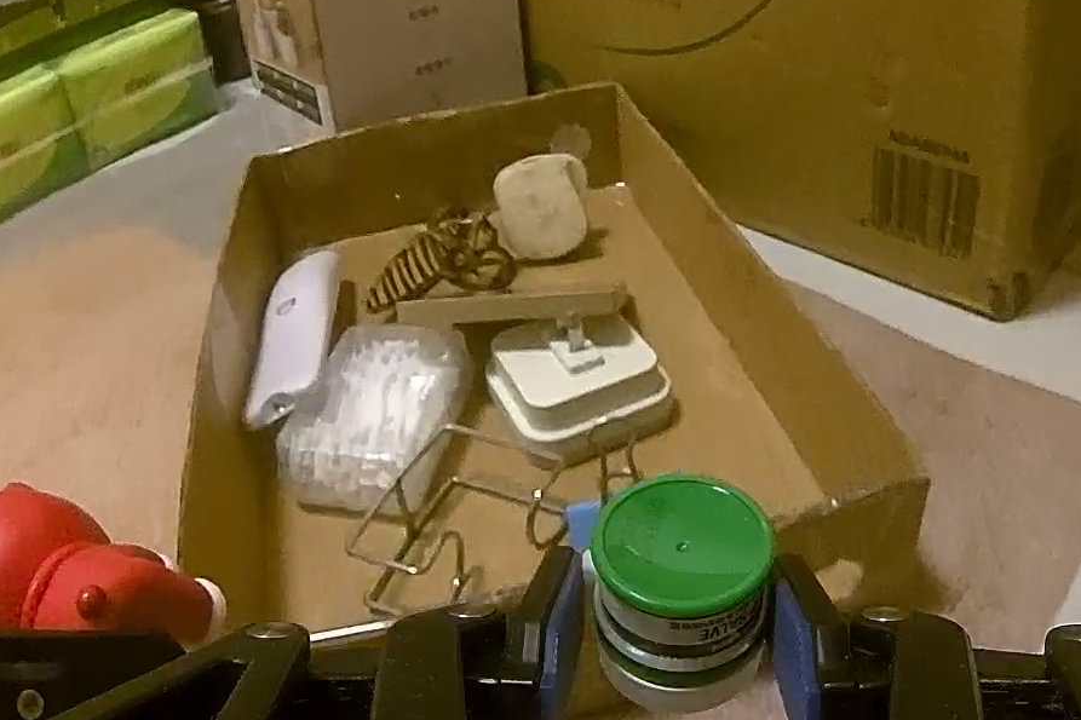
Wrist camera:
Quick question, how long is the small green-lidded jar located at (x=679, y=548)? Maybe 1.5 inches.
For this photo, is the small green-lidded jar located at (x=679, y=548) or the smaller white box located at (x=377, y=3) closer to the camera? The nearer one is the small green-lidded jar.
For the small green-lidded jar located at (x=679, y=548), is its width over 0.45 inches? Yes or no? yes
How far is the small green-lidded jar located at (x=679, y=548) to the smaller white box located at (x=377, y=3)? Looks like 16.8 inches.
